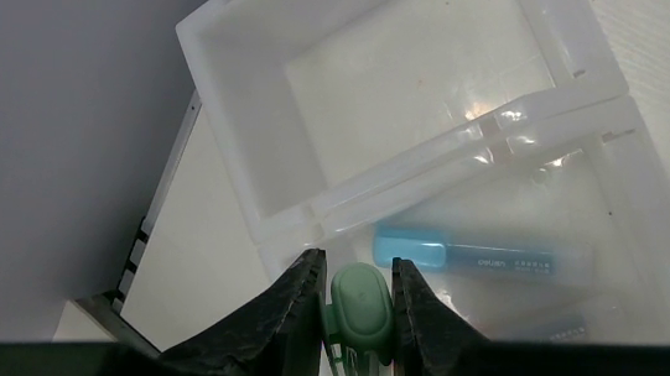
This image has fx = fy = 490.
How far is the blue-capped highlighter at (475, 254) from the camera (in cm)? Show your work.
Real size ≈ 11.6 cm
Edge pixels: (373, 244), (592, 266)
Apparent size = √((592 − 373)² + (266 − 244)²) = 220 px
Depth = focal length × real size / apparent size = 490 × 11.6 / 220 = 25.8 cm
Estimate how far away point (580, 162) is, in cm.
24.5
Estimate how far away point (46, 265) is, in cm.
35.6
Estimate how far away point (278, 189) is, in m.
0.24
